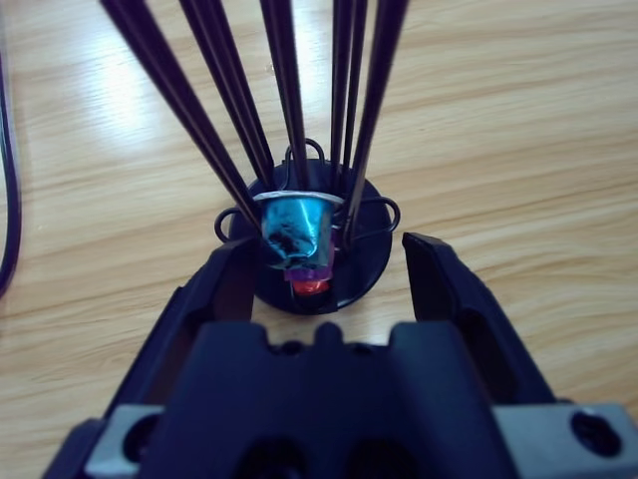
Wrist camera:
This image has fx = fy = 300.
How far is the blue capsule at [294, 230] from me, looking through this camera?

10.3 cm.

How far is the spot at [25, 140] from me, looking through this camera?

22.4 cm.

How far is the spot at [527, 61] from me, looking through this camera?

24.8 cm.

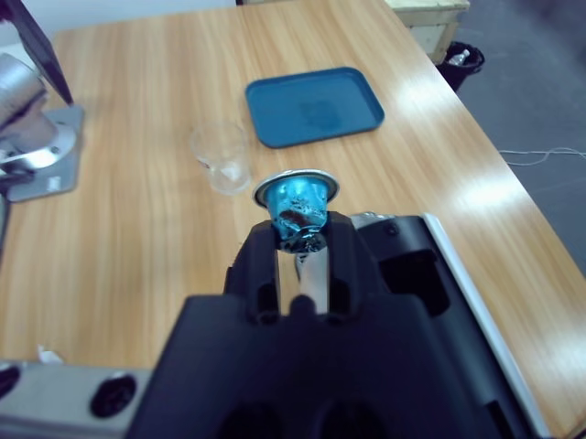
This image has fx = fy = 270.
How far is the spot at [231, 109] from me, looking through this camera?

49.9 cm.

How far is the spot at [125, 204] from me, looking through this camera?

40.8 cm.

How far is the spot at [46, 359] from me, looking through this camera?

31.4 cm.

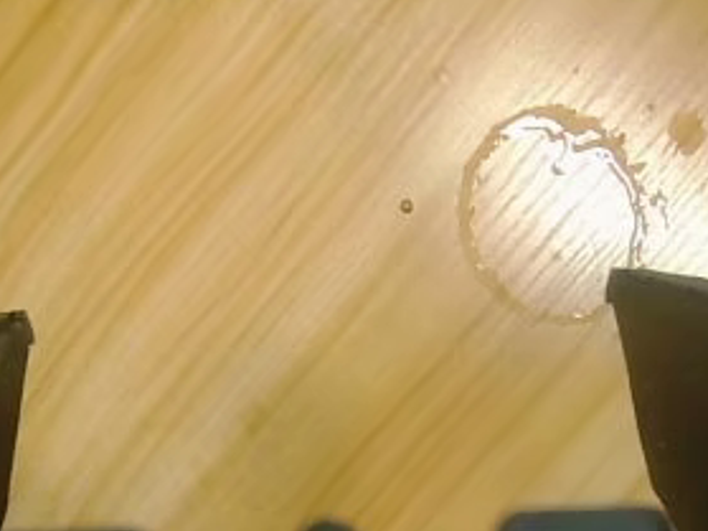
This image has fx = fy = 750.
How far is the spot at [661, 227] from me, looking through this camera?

22.0 cm.

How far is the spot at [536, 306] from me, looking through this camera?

21.6 cm.

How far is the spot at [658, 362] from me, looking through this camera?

10.9 cm.

